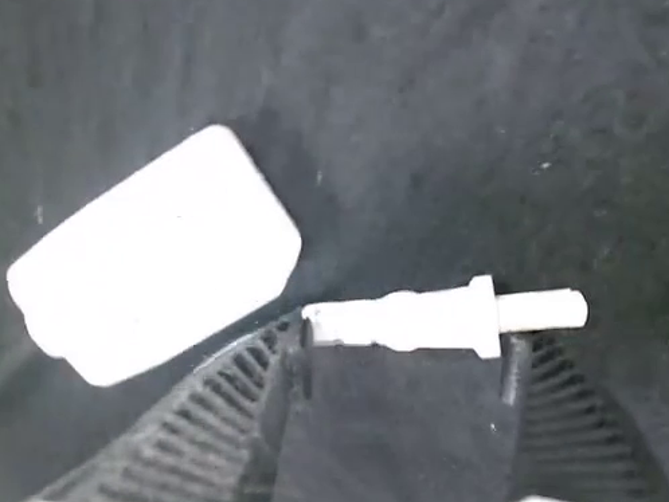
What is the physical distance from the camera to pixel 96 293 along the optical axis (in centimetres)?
12.2

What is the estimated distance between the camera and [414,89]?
10.6 cm

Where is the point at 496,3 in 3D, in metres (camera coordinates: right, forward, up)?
(0.027, 0.100, 0.041)

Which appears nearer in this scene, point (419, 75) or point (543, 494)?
point (543, 494)

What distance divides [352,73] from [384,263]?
37 millimetres

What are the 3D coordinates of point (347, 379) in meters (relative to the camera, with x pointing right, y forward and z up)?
(0.003, 0.132, -0.028)

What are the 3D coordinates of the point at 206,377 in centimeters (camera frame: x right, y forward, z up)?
(-2.1, 10.3, -2.1)

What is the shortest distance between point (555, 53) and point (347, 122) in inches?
1.47

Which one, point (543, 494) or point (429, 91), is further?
point (429, 91)

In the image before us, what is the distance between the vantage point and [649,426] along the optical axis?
127 mm

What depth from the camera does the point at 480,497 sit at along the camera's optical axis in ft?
0.459

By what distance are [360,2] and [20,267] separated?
0.267 feet

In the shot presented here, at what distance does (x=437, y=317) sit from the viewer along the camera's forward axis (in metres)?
0.115

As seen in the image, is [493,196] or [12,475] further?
[12,475]

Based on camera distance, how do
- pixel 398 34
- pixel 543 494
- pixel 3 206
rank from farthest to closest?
pixel 3 206, pixel 398 34, pixel 543 494

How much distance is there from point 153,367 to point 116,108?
0.056 metres

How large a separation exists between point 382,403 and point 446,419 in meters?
0.015

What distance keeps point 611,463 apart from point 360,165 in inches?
2.51

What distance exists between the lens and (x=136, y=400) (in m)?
0.141

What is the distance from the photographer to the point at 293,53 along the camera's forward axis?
0.106m

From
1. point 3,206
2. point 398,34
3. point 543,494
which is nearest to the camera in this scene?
point 543,494

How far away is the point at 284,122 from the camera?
0.366ft

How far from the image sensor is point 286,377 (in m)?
0.113
